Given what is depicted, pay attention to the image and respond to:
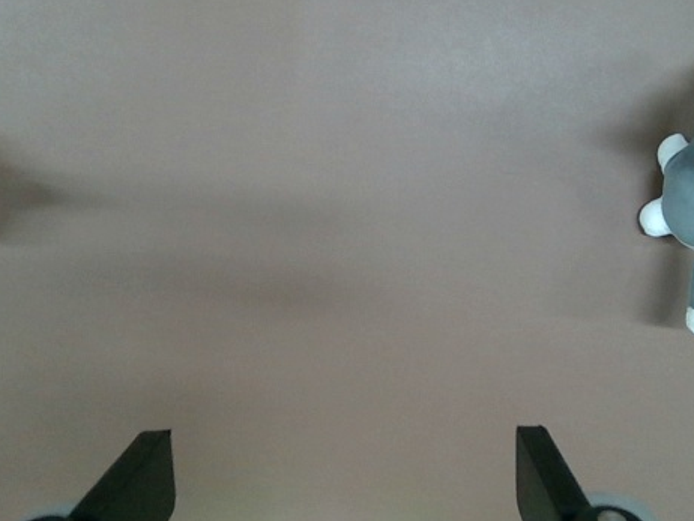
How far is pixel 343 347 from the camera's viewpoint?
2.219ft

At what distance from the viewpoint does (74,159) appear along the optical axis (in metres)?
0.64

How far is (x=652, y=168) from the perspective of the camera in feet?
1.99

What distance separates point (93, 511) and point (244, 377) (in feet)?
1.91

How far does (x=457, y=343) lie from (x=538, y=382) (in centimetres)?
10.7

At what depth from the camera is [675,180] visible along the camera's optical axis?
56.2cm

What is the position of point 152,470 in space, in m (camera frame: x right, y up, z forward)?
(-0.045, -0.049, 0.142)

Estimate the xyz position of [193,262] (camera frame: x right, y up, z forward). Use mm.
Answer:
(-171, -1, 662)

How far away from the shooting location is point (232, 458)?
71.9cm

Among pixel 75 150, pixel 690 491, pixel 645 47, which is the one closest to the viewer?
pixel 645 47

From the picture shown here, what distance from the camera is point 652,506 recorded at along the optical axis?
2.305 feet

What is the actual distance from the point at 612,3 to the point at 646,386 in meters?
0.43

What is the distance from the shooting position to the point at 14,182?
25.64 inches

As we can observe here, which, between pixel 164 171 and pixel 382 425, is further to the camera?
pixel 382 425

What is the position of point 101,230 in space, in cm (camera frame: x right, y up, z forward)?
(-27.1, 3.4, 65.9)

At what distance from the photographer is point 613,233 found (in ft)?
2.05

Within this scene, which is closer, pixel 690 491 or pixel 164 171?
pixel 164 171

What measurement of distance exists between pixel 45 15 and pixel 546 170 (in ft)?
1.81

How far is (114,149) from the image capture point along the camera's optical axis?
0.64m

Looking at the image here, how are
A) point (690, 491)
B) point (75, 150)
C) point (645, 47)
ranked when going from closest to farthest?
point (645, 47)
point (75, 150)
point (690, 491)

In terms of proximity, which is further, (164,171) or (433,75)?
(164,171)

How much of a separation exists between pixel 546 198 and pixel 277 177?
0.965 ft

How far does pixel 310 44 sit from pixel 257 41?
0.06 m
